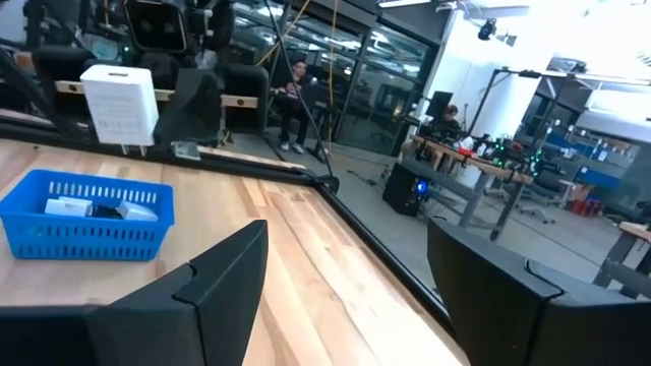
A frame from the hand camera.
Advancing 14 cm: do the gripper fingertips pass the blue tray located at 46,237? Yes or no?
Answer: No
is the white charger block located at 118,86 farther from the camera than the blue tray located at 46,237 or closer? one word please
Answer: Closer
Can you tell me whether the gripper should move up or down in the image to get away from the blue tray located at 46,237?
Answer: Up
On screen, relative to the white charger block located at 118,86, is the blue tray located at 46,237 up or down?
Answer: Down
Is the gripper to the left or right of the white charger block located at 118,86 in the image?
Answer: Right
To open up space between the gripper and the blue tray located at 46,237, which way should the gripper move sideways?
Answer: Right
